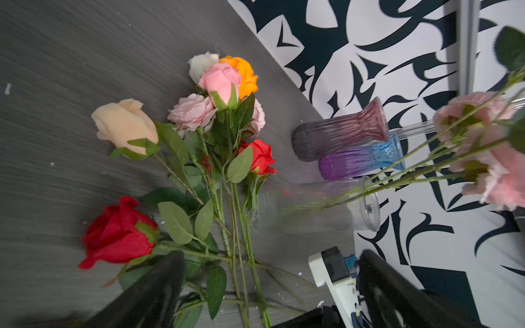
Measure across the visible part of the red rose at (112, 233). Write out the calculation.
Physical size ≈ 4.7 cm
Edge pixels: (104, 212), (124, 263)
Size in the image = √((124 - 104)² + (263 - 212)²) = 55 px
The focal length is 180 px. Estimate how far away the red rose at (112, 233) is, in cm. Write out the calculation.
Depth = focal length · physical size / size in the image = 180 · 4.7 / 55 = 15.4 cm
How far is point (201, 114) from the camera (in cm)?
24.0
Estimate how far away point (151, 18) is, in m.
0.272
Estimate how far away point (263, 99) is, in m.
0.447
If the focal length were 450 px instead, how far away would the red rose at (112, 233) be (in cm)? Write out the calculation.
Depth = focal length · physical size / size in the image = 450 · 4.7 / 55 = 38.5 cm
